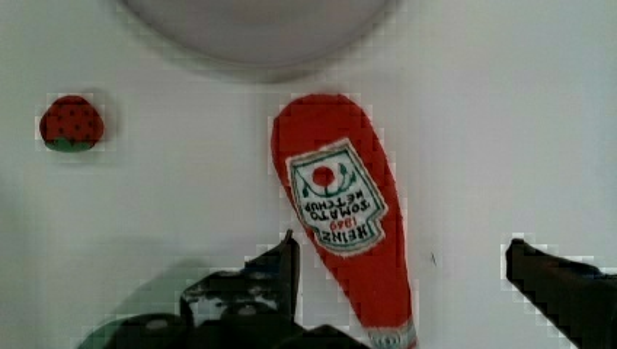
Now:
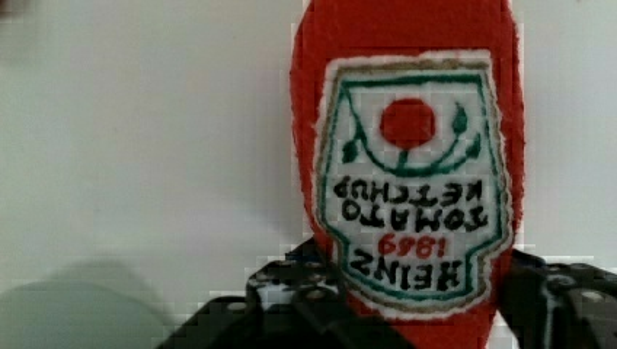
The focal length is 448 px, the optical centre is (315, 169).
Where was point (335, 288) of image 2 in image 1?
on the gripper
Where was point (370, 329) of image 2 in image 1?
on the gripper
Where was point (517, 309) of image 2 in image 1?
on the gripper
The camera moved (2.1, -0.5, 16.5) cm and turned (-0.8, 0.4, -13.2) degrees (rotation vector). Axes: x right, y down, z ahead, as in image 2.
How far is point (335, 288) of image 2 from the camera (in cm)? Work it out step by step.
Same point in image 1: it moves with the camera, so can't triangulate
Estimated depth ~ 11.5 cm
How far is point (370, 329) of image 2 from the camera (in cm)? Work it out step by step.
Same point in image 1: it moves with the camera, so can't triangulate
Estimated depth ~ 8.7 cm
